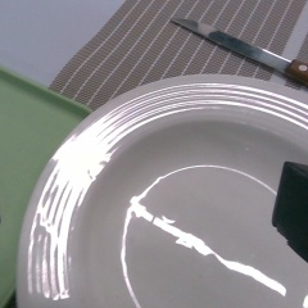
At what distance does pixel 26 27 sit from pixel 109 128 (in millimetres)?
161

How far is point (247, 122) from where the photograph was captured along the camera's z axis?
0.184 meters

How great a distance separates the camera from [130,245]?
166mm

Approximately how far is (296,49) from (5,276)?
27.8 centimetres

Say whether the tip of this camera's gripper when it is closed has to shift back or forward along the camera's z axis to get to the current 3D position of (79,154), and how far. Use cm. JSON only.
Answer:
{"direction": "forward", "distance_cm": 4.9}

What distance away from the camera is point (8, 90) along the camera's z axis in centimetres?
21.6

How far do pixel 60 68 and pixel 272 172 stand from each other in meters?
0.179

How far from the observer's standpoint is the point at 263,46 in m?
0.251

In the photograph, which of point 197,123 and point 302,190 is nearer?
point 302,190

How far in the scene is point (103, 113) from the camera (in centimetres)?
17.2

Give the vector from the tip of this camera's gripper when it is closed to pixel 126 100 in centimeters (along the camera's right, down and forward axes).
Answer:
(-0.8, -4.0, 6.6)

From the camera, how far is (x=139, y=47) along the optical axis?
0.800 ft

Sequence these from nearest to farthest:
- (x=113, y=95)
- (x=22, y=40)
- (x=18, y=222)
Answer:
(x=18, y=222)
(x=113, y=95)
(x=22, y=40)

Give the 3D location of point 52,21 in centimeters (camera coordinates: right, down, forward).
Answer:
(-9.7, -12.8, 25.5)

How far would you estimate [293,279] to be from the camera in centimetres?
16.9

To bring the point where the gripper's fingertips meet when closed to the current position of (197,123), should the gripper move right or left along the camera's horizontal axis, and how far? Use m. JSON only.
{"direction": "right", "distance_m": 0.036}

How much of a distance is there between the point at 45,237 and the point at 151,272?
64 mm

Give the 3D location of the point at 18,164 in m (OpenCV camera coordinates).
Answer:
(-0.098, 0.008, 0.190)

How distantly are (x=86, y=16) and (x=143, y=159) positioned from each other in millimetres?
169

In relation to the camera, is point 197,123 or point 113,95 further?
point 113,95

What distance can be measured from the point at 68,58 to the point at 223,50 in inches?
5.21

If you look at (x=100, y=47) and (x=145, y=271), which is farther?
(x=100, y=47)

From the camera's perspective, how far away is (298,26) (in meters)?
0.264

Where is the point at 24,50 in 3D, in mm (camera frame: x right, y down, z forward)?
(-116, -93, 236)

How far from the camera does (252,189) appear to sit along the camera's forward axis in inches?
7.36

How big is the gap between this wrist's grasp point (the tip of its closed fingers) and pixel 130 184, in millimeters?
64

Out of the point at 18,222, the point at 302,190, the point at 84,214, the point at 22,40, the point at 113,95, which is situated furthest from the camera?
the point at 22,40
